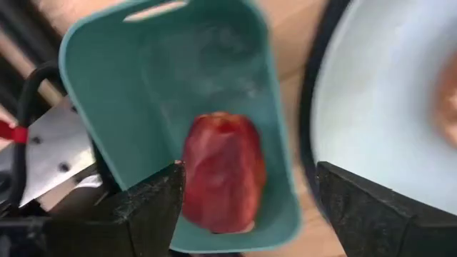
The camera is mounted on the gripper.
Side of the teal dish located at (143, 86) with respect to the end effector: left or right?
Left.
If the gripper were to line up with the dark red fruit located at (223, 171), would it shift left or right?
Left.
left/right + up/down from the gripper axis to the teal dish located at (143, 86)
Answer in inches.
3.0 inches to the left; 1.1 inches up.
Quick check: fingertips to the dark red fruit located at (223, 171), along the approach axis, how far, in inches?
1.5 inches.
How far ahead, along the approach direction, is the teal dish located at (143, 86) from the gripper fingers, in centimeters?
7.6 centimeters.
